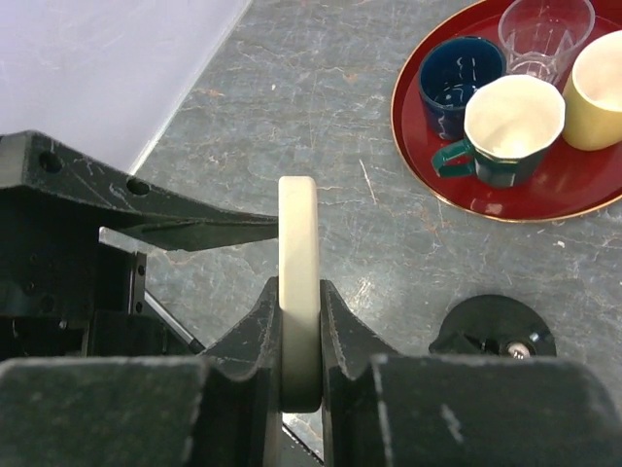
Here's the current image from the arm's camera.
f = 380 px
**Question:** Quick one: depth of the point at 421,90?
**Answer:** 41.1 centimetres

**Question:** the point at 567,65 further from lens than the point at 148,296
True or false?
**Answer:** false

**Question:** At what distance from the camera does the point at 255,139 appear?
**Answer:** 58.6 centimetres

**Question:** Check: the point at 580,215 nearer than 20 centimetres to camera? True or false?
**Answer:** false

